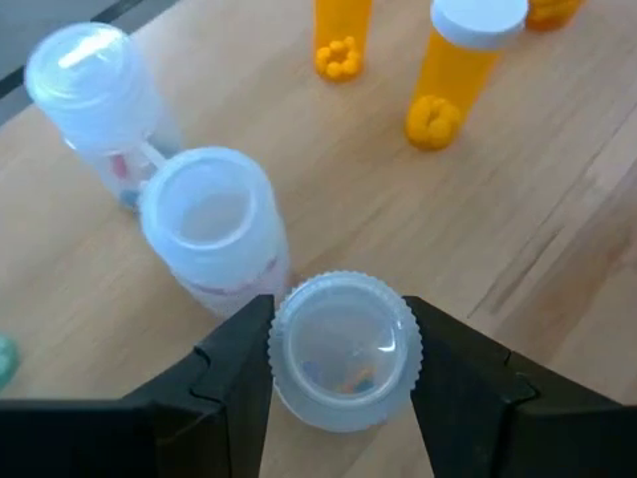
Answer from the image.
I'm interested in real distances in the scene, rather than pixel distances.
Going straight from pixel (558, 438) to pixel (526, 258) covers 29.2 cm.
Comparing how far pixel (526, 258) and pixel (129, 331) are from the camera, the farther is pixel (526, 258).
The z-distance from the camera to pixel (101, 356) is 14.5 cm.
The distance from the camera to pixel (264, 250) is 10.7 cm.
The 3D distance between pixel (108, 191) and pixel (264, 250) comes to 9.8 cm.
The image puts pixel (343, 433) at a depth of 13.7 cm.
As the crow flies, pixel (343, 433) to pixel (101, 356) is 8.6 cm.
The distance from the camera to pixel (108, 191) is 17.0 cm.
